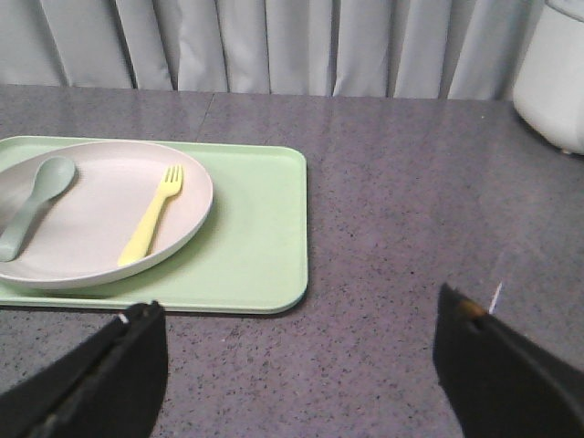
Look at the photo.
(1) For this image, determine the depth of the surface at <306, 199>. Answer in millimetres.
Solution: 481 millimeters.
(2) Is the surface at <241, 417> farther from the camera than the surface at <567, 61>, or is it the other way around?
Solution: The surface at <567, 61>.
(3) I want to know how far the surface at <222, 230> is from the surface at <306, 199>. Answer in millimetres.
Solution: 98 millimeters.
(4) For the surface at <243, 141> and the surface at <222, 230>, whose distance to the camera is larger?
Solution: The surface at <243, 141>.
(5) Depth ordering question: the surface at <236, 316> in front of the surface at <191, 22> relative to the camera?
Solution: Yep.
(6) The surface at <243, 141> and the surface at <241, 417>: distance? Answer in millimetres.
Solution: 378 millimeters.
